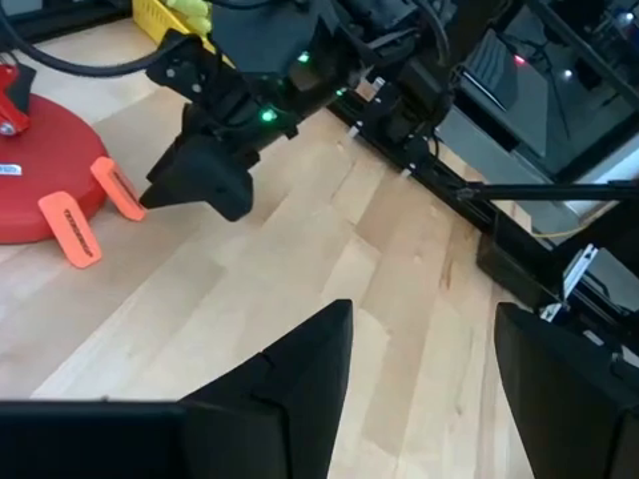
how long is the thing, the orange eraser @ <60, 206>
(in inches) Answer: I'd guess 2.3 inches.
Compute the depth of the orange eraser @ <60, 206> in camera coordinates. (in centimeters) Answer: Around 32.1 centimeters.
